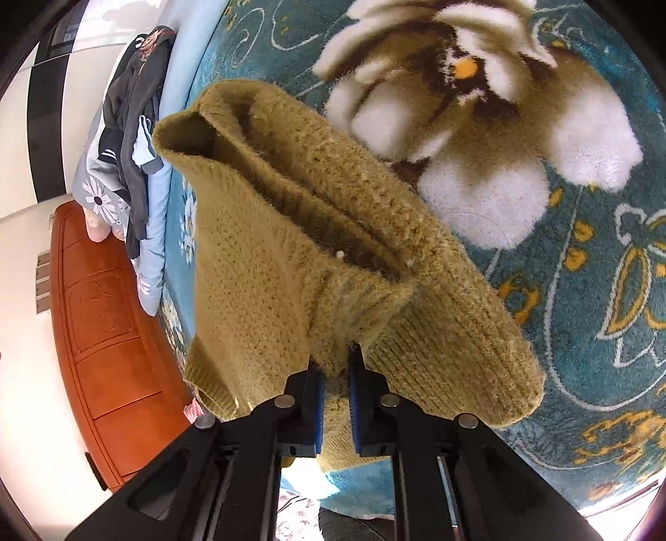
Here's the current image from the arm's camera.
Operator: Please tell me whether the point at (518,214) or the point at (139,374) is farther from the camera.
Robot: The more distant is the point at (139,374).
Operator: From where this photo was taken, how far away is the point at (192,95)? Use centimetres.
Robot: The camera is 26.3 centimeters from the point at (192,95).
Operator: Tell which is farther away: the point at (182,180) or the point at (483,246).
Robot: It's the point at (182,180).
